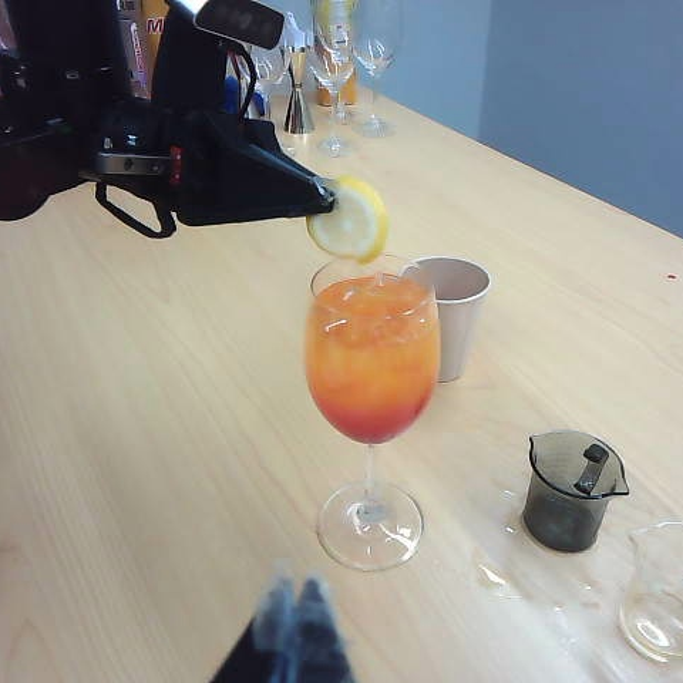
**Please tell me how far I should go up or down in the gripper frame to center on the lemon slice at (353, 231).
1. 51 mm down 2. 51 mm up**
1

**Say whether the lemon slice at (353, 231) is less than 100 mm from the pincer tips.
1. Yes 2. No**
2

